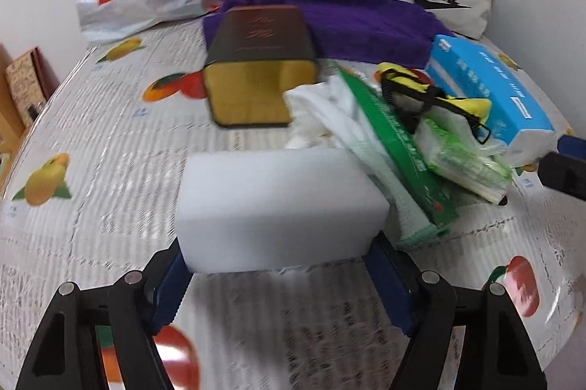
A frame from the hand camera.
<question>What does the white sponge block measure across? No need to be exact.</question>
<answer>5 cm</answer>
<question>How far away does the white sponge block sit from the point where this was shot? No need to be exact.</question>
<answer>8 cm</answer>
